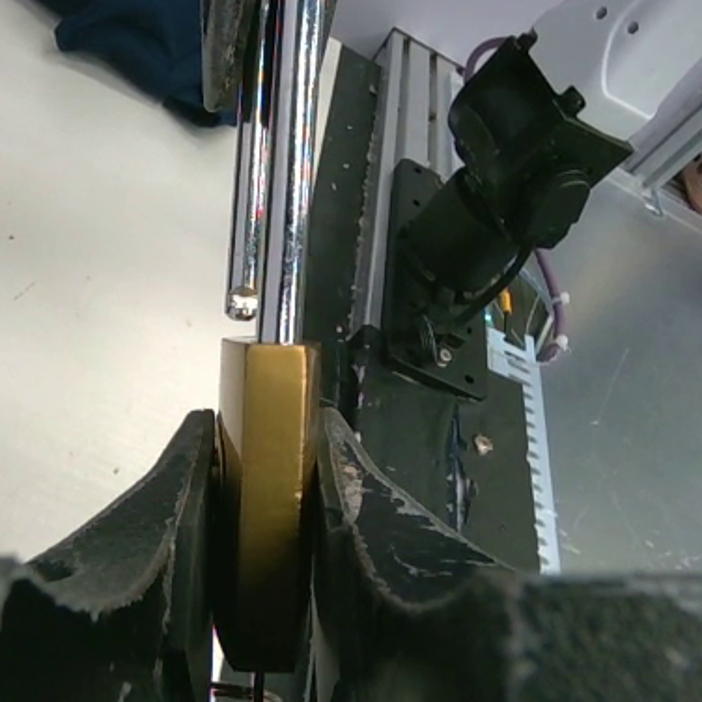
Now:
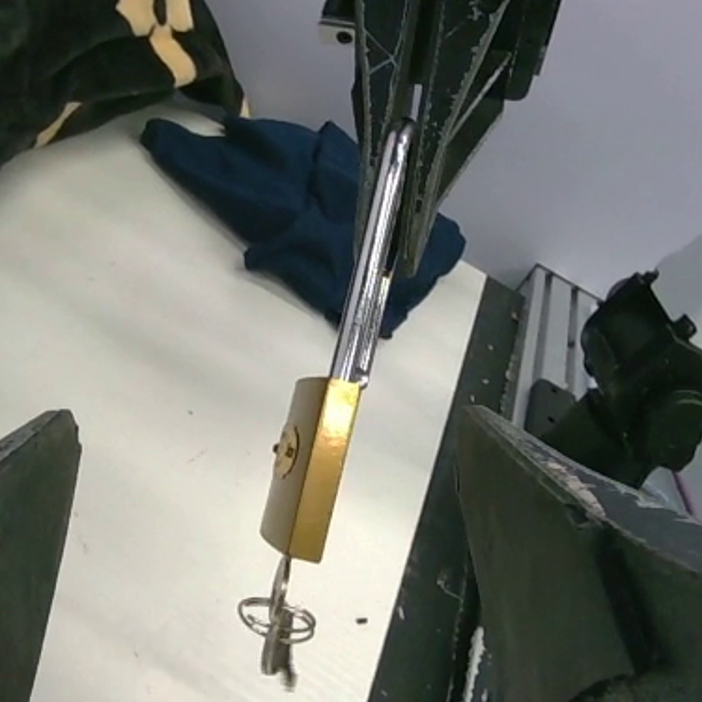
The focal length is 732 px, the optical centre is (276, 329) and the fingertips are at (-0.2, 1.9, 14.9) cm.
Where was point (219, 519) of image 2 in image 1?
[62, 362]
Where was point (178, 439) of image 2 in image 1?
out of view
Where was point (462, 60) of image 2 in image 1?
out of view
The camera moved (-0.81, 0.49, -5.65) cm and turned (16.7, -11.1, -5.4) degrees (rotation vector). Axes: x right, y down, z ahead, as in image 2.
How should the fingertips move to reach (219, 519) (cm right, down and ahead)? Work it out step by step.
In image 1: (62, 362)
Lens distortion: small
With the camera's turn undone = (62, 362) rotated by (-16.7, 11.1, 5.4) degrees = (191, 565)
Disparity in y = 565 - 519 = 46 px
Pixels from centre = 565 - 329 = 236 px
Depth = (focal length × move down - pixels from centre × move ahead) / disparity = (732 × 0.49 - 236 × (-5.65)) / 46 = (358.68 - (-1333.4)) / 46 = 1692.08 / 46 = 36.8 cm
Right of the camera = (x - centre x) × depth / focal length = (219 - 276) × 36.8 / 732 = -2.9 cm
Down from the camera = (y - centre y) × depth / focal length = (519 - 329) × 36.8 / 732 = 9.6 cm
From the fingertips = (right, down, depth) - fingertips = (-2.9, 9.6, 36.8) - (-0.2, 1.9, 14.9) = (-2.7, 7.7, 21.9) cm
Between the fingers? no
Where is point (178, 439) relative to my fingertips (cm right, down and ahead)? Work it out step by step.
In image 1: out of view, so can't triangulate
Estimated depth ≈ 40.4 cm
Right of the camera = (x - centre x) × depth / focal length = (178 - 276) × 40.4 / 732 = -5.4 cm
Down from the camera = (y - centre y) × depth / focal length = (439 - 329) × 40.4 / 732 = 6.1 cm
From the fingertips = (right, down, depth) - fingertips = (-5.4, 6.1, 40.4) - (-0.2, 1.9, 14.9) = (-5.2, 4.2, 25.5) cm
Between the fingers? no
